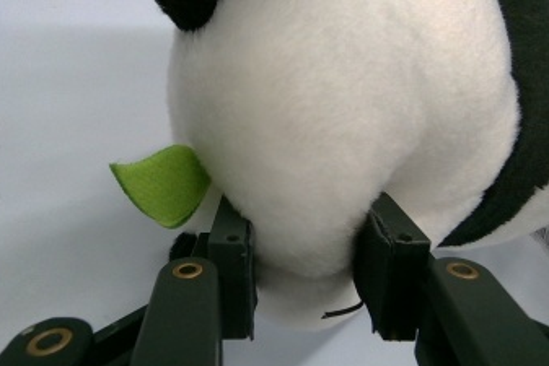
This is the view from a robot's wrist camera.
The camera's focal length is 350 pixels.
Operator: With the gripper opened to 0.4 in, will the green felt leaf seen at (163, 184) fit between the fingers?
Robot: No.
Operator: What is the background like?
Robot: A plain, pale surface
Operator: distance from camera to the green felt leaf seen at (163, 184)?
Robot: Around 3.5 in.
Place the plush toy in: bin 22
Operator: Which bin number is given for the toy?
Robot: Bin 22
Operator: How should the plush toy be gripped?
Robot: Squeeze it gently so the soft fabric isn't damaged.
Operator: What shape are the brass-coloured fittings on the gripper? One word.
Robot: Round
